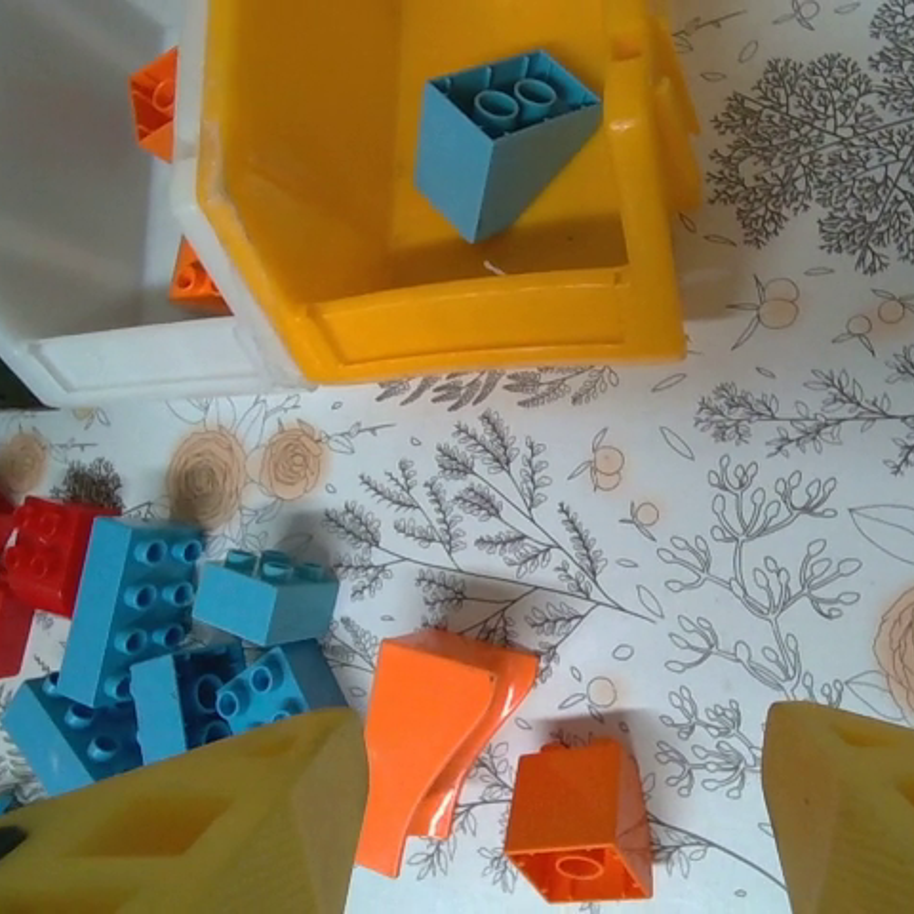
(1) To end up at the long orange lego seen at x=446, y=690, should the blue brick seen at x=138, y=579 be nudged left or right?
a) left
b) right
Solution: b
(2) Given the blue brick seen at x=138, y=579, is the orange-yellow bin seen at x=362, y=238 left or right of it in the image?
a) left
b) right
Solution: b
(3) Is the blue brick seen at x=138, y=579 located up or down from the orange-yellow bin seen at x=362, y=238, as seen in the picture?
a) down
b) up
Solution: a
